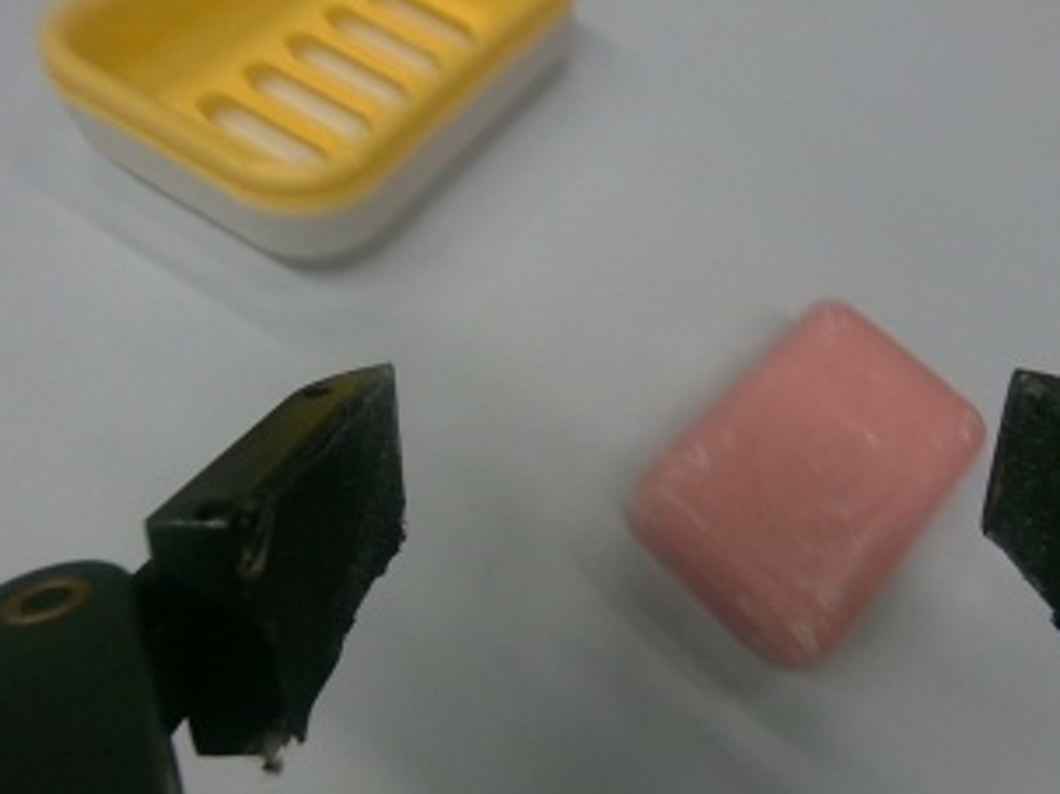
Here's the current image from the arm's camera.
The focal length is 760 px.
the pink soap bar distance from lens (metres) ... 0.16
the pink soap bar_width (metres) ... 0.05
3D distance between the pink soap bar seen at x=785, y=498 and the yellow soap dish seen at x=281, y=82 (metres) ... 0.18
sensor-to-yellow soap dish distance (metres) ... 0.22
